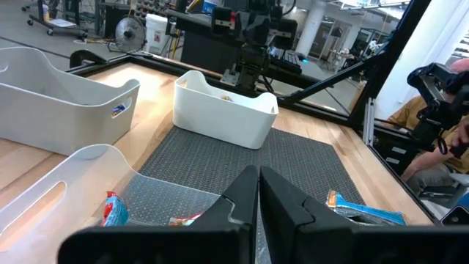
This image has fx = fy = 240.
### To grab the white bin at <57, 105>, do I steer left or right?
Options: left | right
left

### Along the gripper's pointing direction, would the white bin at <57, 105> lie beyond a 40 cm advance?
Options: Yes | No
No

